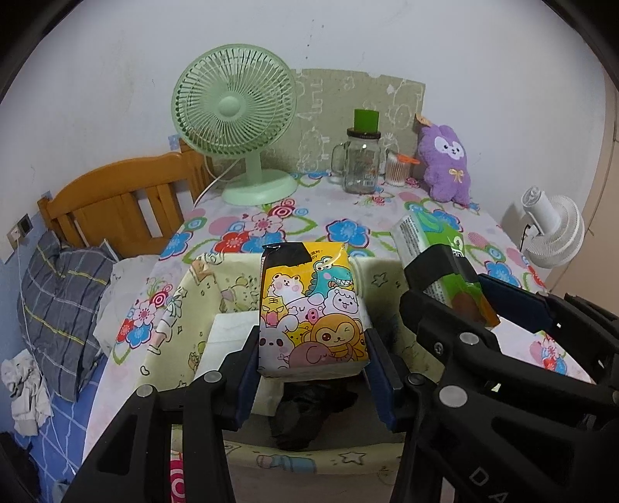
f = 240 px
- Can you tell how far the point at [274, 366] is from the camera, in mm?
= 95
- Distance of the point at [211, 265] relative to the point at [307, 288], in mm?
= 118
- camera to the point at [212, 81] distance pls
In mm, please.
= 257
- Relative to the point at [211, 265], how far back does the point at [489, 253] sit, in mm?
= 158
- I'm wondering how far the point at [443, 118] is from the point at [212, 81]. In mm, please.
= 570
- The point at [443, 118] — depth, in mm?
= 477
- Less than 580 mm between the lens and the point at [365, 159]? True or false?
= True.
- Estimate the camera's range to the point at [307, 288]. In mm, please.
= 117
